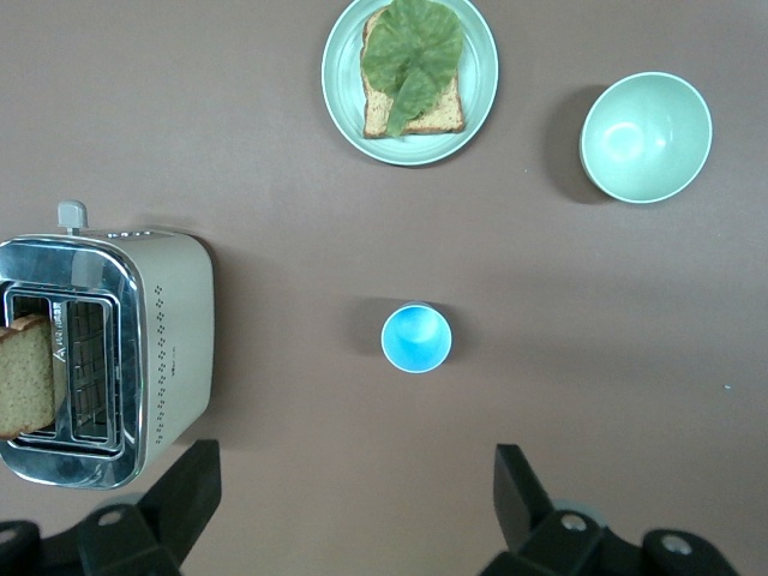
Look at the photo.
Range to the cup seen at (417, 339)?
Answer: 593 mm
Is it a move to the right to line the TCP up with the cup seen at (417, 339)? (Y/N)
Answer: Y
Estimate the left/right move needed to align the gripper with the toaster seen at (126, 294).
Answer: Left by 230 mm
